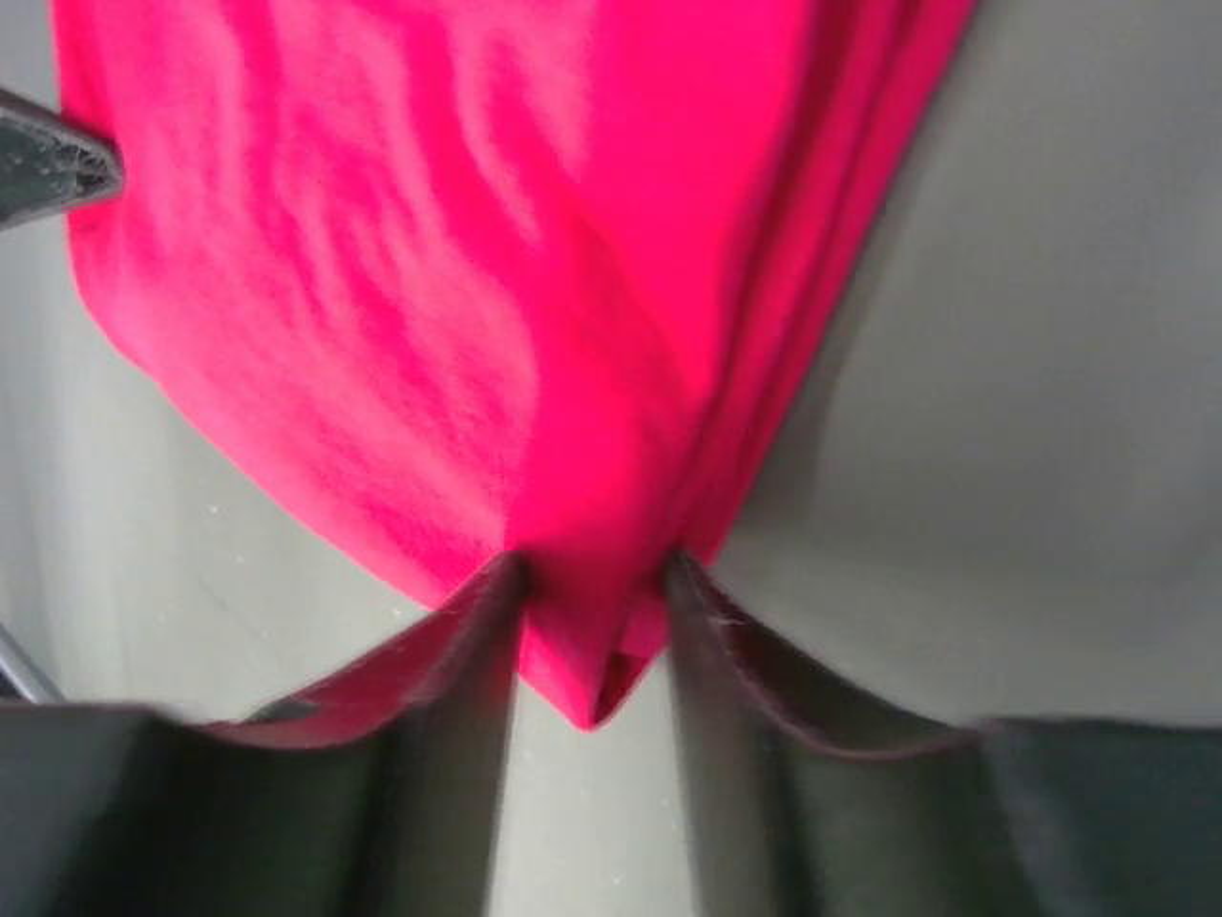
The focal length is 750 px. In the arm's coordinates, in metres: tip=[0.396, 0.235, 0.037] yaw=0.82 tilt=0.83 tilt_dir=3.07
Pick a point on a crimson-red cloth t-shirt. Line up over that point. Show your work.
Crimson-red cloth t-shirt: at (485, 272)
Where the gripper would land: (592, 566)
Error right in the image ≈ -0.018 m
Error up in the image ≈ 0.056 m
Image right, in the arm's axes = (cos(yaw), sin(yaw)) = (cos(0.82), sin(0.82)) = (0.682, 0.731)
Image up, in the arm's axes = (-sin(yaw), cos(yaw)) = (-0.731, 0.682)
Move = error right * image right + error up * image up = -0.018 * (0.682, 0.731) + 0.056 * (-0.731, 0.682) = (-0.053, 0.025) m
New position = tip + move = (0.396, 0.235) + (-0.053, 0.025) = (0.343, 0.260) m
Length of the move = sqrt((-0.053)^2 + 0.025^2) = 0.059 m
Lined up to begin with (within 0.02 m)? 0.059 >= 0.02, so no
